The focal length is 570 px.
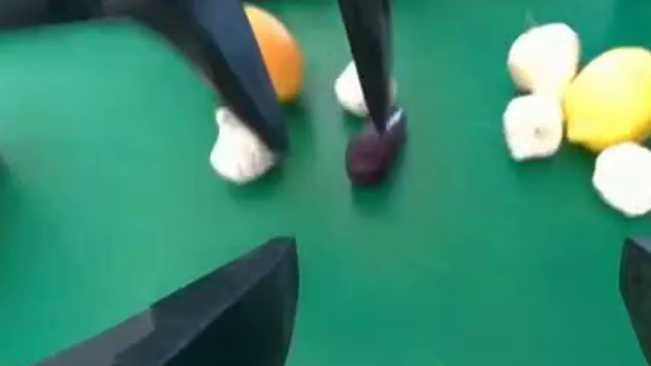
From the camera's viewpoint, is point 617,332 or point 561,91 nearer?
point 617,332

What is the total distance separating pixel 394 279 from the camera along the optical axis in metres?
0.264

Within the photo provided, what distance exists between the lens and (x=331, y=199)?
0.299m

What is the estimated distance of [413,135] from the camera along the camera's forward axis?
31.9 centimetres

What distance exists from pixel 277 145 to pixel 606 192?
160mm

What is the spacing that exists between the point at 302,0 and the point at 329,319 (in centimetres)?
25.3

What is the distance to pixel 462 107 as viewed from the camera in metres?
0.327

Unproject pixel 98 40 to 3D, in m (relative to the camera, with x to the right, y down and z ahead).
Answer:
(-0.155, -0.099, 0.418)

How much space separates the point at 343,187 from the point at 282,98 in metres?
0.066

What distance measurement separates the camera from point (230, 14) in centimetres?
21.8

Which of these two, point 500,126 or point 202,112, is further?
point 202,112

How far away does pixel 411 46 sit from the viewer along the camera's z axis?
36.9 cm

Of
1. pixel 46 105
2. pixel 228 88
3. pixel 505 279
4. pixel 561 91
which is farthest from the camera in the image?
pixel 46 105

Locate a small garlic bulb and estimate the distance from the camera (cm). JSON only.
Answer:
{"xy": [242, 152], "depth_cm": 30.1}

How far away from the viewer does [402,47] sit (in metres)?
0.369

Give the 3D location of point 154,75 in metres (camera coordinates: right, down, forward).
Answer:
(-0.109, -0.070, 0.385)

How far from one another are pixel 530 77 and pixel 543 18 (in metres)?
0.094

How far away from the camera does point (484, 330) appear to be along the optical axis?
241 mm
